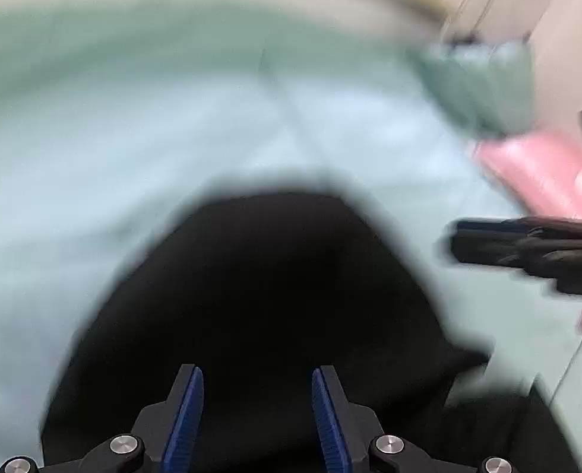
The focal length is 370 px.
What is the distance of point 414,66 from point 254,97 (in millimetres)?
416

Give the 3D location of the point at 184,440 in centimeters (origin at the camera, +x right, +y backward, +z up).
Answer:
(-2.6, -7.8, -5.0)

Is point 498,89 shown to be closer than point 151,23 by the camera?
No

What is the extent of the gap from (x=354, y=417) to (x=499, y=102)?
0.768m

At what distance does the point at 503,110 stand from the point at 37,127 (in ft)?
2.600

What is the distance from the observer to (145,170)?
0.289 metres

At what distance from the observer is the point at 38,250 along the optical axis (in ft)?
0.663

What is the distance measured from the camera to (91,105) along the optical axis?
0.294 meters

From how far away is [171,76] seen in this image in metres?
0.358

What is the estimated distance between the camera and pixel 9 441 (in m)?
0.127

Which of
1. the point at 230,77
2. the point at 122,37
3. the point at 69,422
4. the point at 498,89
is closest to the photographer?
the point at 69,422

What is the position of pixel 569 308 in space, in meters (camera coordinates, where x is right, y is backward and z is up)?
(0.454, -0.460, -0.100)

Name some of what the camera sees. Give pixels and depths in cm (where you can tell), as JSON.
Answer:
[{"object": "mint bed cover", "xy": [31, 170], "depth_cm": 23.4}, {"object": "black hooded garment", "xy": [269, 300]}, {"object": "green pillow", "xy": [477, 86], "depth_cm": 61.9}, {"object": "pink pillow", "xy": [536, 170], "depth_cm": 57.8}]

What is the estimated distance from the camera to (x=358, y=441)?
0.074 meters

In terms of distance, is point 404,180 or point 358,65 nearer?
point 404,180

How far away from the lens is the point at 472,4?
685 mm

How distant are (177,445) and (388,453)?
4.9 centimetres

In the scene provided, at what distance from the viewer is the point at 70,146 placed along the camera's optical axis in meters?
0.263
